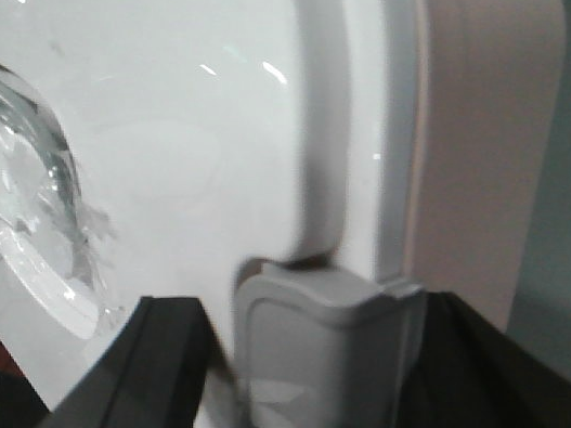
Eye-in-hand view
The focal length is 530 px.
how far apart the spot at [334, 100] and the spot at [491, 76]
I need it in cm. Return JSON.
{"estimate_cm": 2.8}
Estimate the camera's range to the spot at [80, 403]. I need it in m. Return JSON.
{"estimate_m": 0.079}
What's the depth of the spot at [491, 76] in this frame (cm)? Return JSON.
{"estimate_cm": 8.8}
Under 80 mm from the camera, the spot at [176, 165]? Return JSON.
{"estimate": false}
